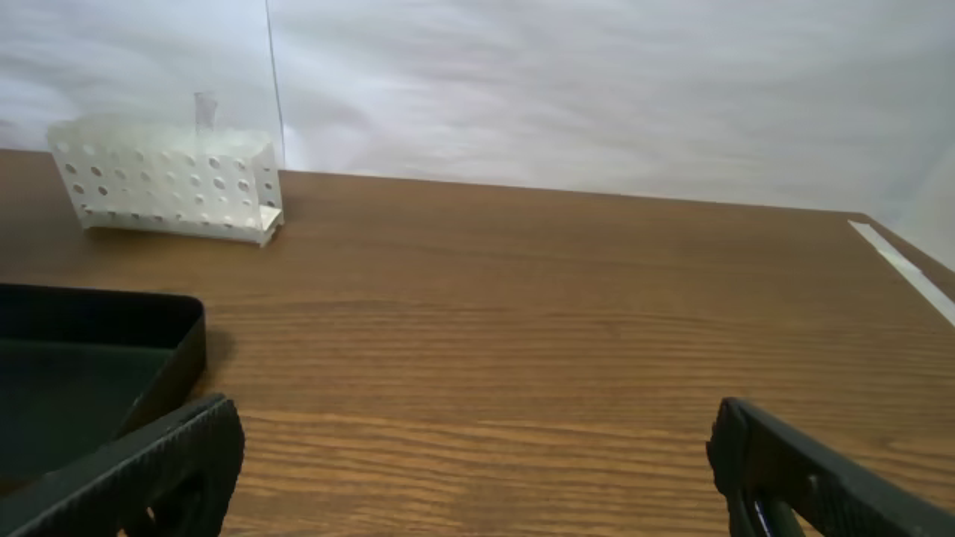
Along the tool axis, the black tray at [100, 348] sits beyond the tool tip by 19.2cm.
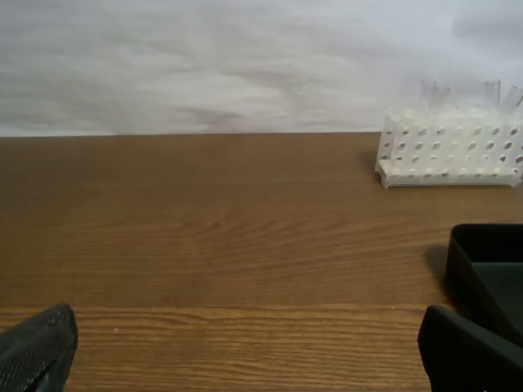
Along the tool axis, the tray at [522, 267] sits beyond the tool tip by 21.9cm.
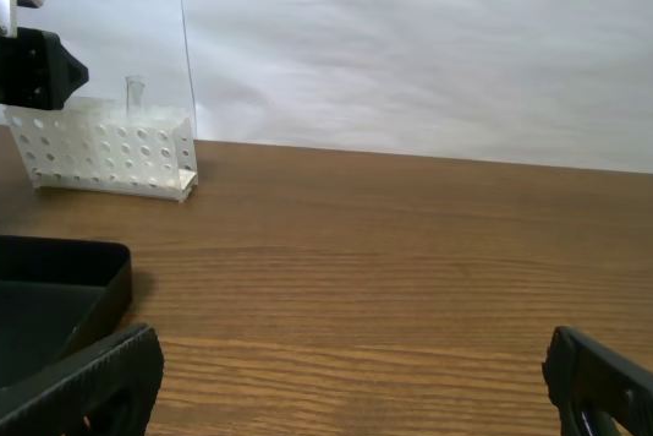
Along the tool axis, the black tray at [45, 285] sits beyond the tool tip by 19.2cm.
